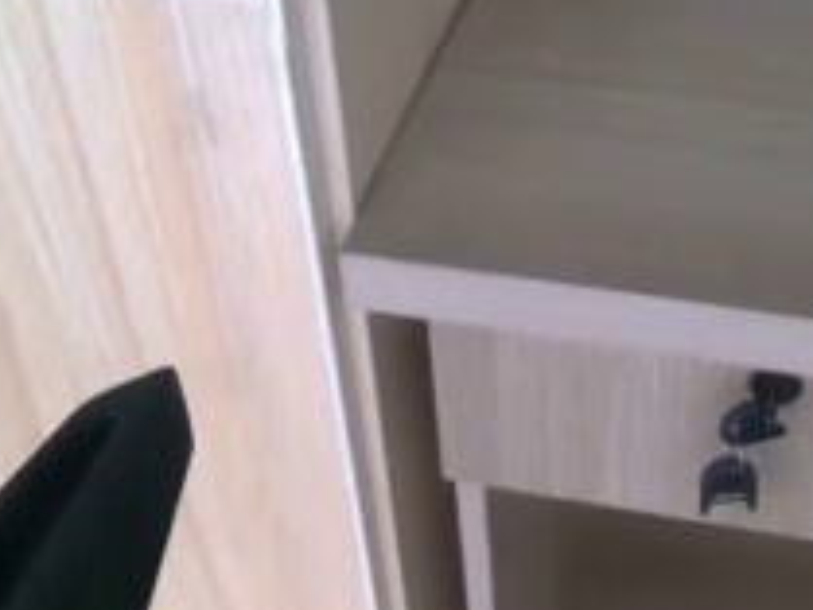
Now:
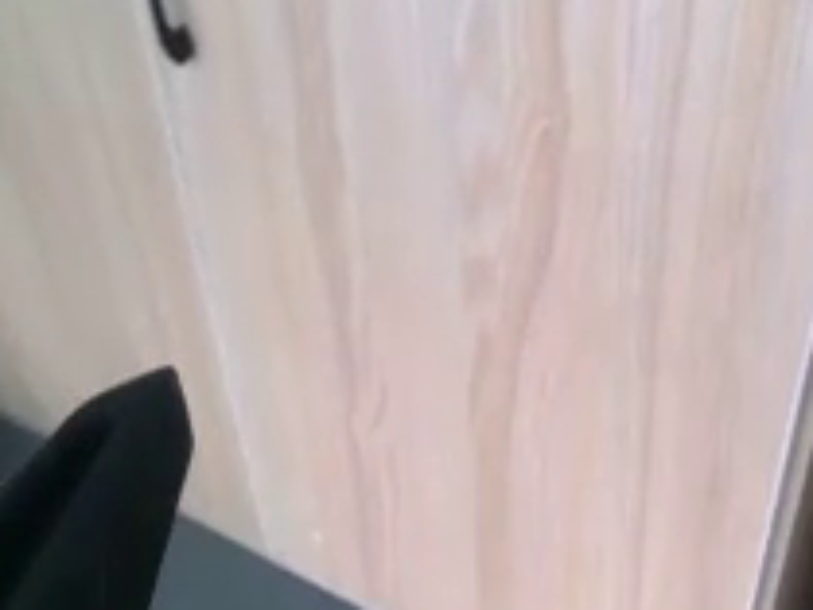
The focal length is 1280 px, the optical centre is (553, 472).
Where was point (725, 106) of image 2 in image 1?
[168, 270]
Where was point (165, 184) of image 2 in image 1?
out of view
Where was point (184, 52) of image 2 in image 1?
out of view
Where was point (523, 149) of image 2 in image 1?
out of view
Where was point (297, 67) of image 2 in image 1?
out of view
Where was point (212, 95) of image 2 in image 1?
out of view
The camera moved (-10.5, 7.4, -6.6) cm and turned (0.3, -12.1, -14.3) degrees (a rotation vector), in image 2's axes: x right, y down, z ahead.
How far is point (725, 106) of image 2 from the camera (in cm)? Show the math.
Same point in image 1: (168, 270)
Lens distortion: small
Corrected for the turn = (168, 270) rotated by (-0.3, 12.1, 14.3) degrees = (505, 231)
Shift in x = 505 - 725 = -220 px
Pixels from centre = 505 - 553 = -48 px
Depth = (focal length × move right - pixels from centre × move ahead) / shift = (1280 × (-10.5) - (-48) × (-6.6)) / (-220) = (-13440 - 316.8) / (-220) = -13756.8 / (-220) = 62.5 cm
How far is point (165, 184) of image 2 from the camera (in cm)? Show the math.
Same point in image 1: out of view, so can't triangulate
Estimated depth ≈ 89.2 cm
